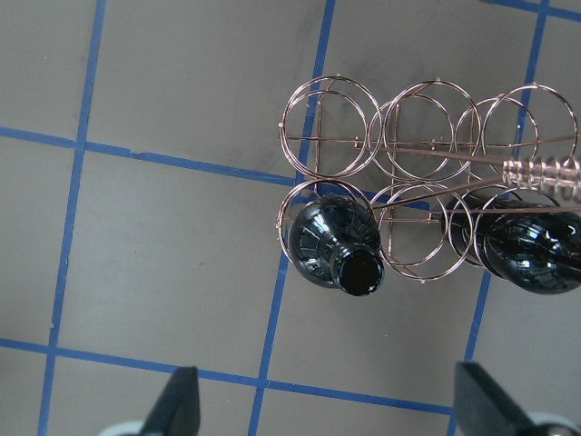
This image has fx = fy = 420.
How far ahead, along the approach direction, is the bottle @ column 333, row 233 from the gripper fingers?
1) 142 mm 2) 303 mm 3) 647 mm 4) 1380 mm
1
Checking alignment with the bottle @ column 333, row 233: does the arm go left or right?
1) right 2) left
1
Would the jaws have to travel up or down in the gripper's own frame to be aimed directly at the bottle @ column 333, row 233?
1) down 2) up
2
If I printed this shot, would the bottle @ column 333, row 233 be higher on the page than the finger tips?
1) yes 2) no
1
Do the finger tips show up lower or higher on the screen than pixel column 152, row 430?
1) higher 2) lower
1
